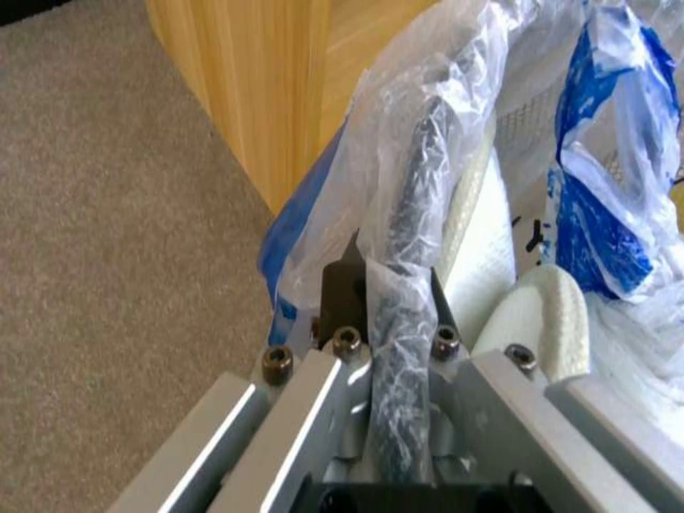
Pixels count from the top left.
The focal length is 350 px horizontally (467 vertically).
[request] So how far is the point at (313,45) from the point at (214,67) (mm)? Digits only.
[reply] 214
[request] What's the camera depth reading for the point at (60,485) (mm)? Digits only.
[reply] 323
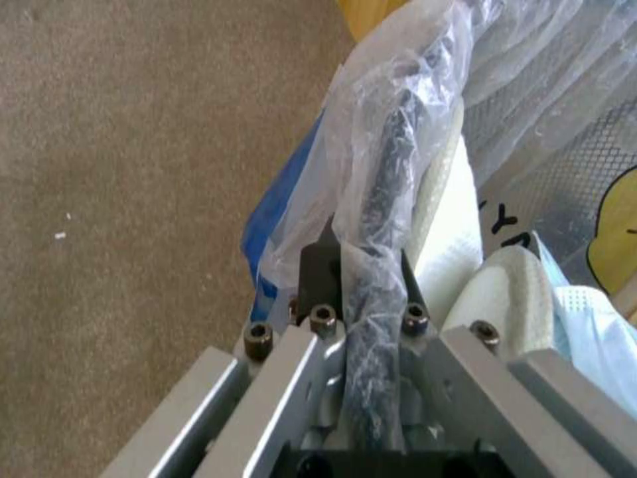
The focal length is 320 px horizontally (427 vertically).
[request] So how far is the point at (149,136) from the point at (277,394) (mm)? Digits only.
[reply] 475
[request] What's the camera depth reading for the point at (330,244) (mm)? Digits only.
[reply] 127
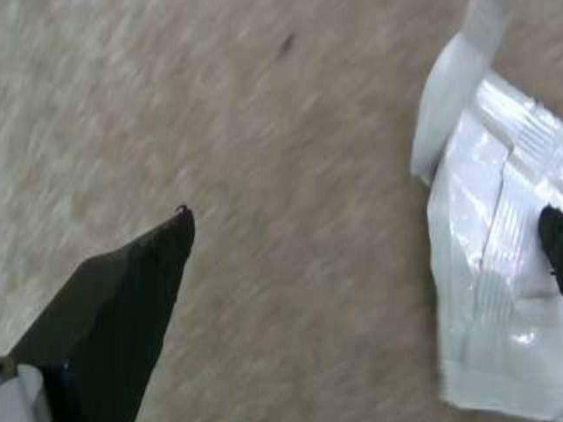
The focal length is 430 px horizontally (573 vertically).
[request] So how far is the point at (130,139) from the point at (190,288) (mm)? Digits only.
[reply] 51
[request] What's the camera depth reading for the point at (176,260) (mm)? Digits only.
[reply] 113
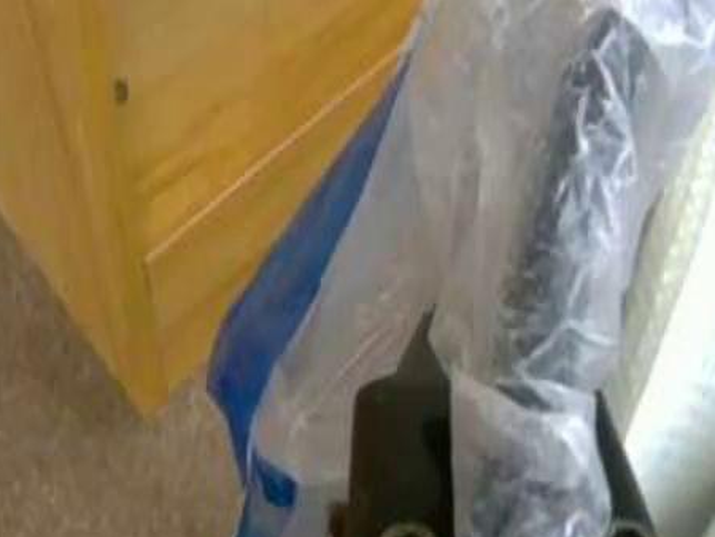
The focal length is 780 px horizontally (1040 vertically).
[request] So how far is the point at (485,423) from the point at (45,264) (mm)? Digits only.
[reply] 373
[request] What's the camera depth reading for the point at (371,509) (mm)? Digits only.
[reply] 111
